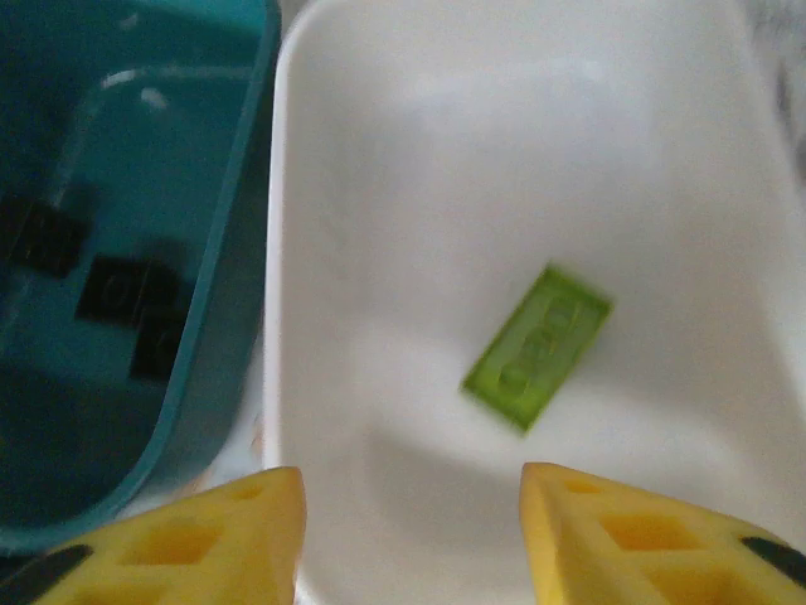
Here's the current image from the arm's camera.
<question>To drop the green brick at <561, 314> out of the shot soonest, which way should the camera pan, left or right?
(1) left
(2) right</question>
<answer>1</answer>
<question>To slide the green brick at <561, 314> toward the centre of the photo, which side of it should you push on, left or right?
(1) right
(2) left</question>
<answer>1</answer>
